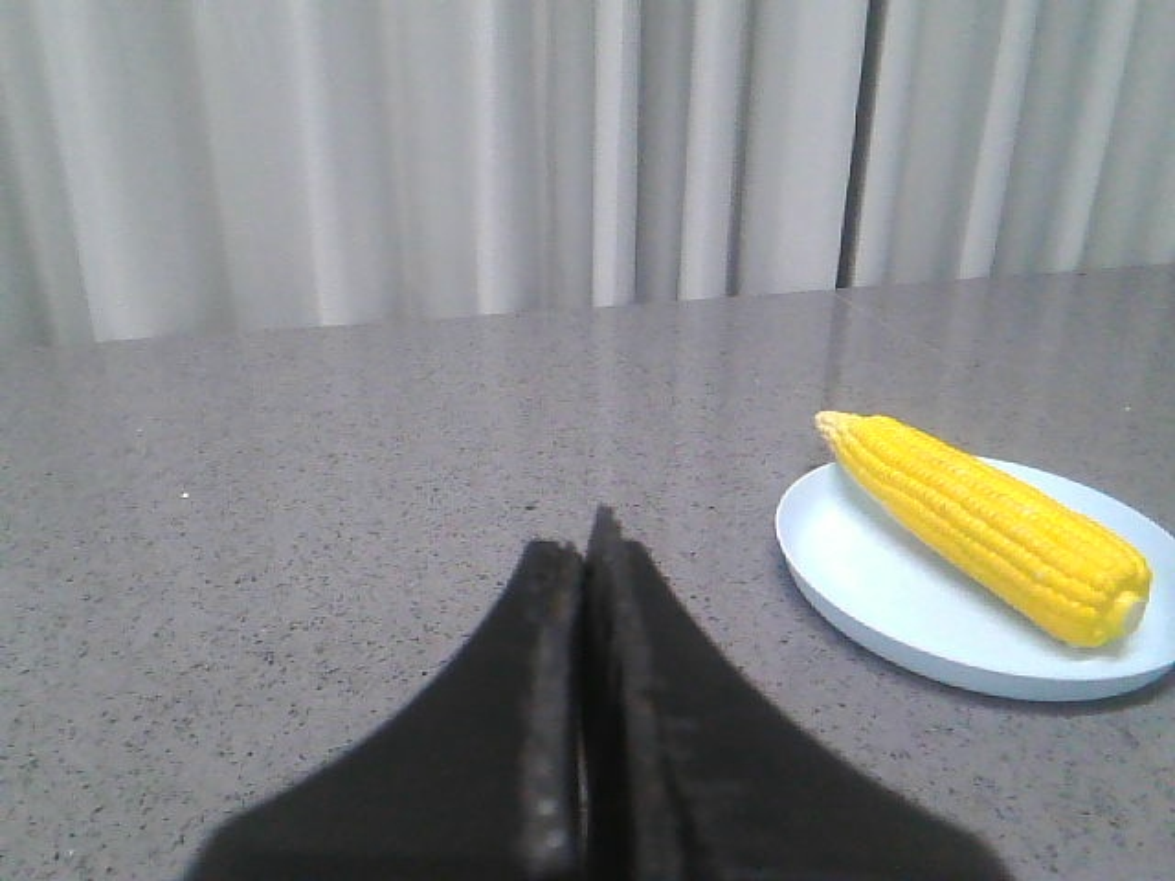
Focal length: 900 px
Before I do anything, I need to know how wide the corn near (1054, 564) is.
A: 4.9 cm
B: 1.3 cm
C: 0.7 cm
D: 2.5 cm
A
how long is the thing, the corn near (1054, 564)
A: 8.7 cm
B: 17.6 cm
B
